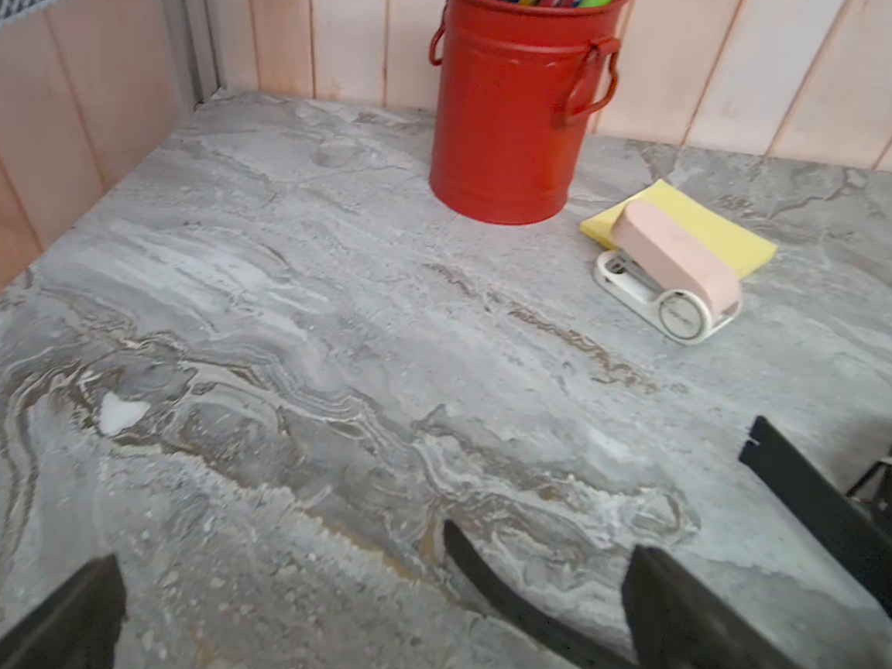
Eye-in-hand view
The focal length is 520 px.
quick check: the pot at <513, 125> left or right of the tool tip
I'd say right.
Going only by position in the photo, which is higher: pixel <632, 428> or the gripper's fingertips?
Pixel <632, 428> is higher in the photo.
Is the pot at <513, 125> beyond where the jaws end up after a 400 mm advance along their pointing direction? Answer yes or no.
No.
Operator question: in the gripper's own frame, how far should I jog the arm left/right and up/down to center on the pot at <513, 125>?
Move 72 mm right and 33 mm up.
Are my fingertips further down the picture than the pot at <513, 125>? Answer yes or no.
Yes.
